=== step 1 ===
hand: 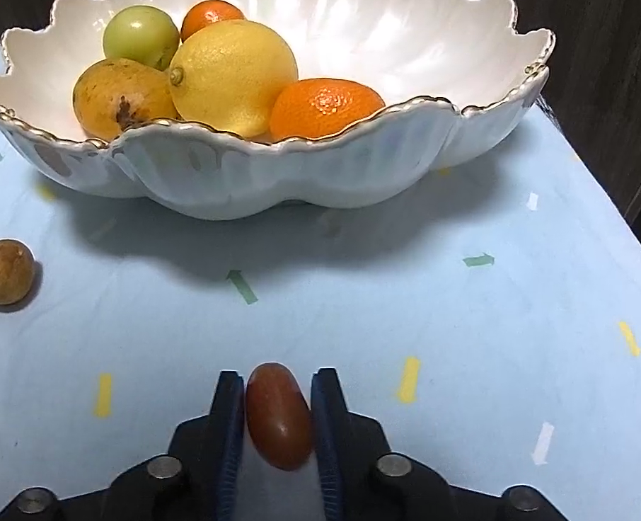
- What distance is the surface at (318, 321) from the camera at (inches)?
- 5.7 inches
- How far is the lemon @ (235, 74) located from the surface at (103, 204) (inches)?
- 3.3 inches
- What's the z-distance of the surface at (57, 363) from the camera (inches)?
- 5.0 inches
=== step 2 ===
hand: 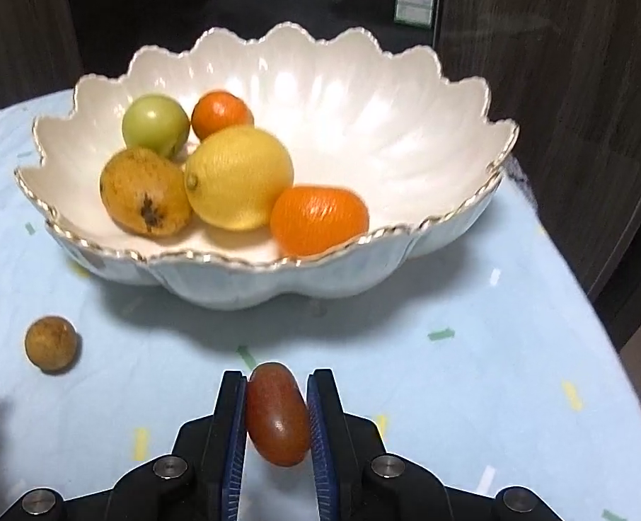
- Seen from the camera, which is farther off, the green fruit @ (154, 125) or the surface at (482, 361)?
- the green fruit @ (154, 125)
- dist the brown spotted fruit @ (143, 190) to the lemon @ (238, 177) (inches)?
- 2.1 inches
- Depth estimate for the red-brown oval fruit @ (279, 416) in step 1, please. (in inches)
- 4.3 inches
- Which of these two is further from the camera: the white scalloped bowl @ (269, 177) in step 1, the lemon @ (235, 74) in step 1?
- the lemon
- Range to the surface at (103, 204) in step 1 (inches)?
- 7.0 inches
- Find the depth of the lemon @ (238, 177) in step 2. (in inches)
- 7.9 inches
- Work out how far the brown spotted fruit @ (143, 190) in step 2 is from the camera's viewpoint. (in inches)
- 8.3 inches
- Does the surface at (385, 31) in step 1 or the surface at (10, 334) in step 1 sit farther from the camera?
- the surface at (385, 31) in step 1
